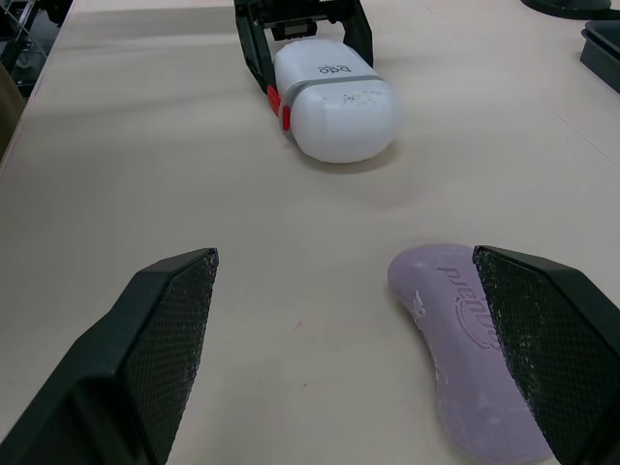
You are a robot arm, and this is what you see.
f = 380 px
The camera depth at the spot at [411, 407] is 15 centimetres.
From where the picture was taken, the spot at [342, 165] is about 25 centimetres away.
The segment joining the spot at [532, 343] and the spot at [411, 407] has a length of 9 centimetres.
